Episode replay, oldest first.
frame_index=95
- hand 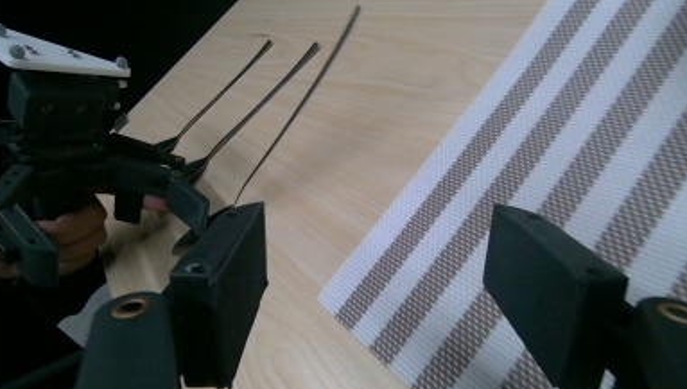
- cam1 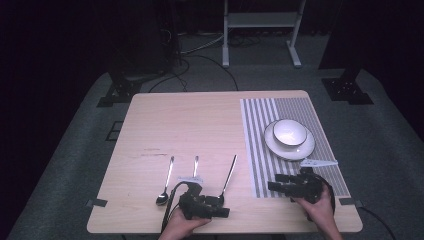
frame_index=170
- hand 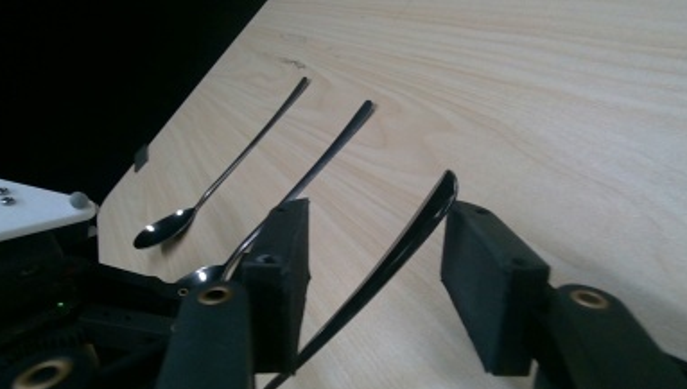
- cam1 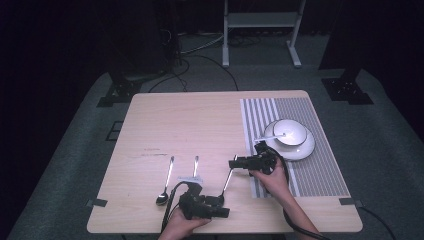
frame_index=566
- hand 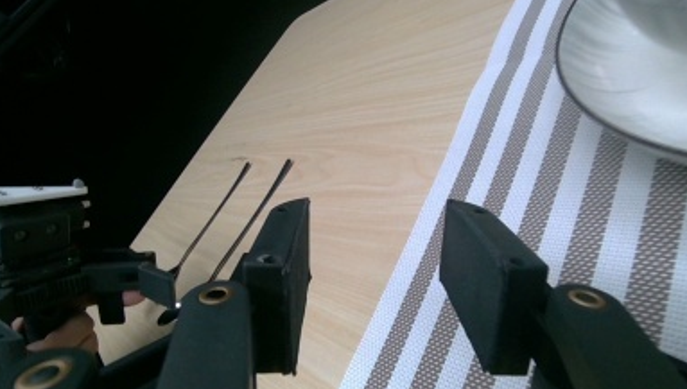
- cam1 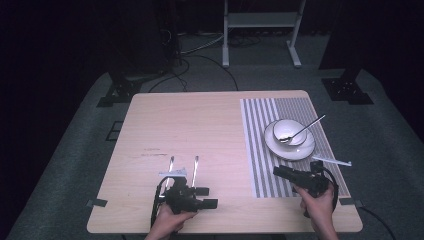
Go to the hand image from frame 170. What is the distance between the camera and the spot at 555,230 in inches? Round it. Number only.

5

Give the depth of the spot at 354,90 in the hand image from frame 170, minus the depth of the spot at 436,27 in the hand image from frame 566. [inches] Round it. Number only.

-4

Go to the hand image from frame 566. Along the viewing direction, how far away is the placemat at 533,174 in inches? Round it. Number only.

8

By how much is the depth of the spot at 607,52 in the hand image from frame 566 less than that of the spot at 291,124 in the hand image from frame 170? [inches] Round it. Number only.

4

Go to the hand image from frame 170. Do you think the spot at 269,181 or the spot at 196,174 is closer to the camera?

spot at 269,181

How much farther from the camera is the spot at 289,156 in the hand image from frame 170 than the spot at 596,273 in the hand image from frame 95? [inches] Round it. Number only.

8

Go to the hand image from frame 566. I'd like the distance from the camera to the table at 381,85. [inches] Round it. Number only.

14

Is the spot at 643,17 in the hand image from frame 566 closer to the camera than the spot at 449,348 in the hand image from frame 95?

No.

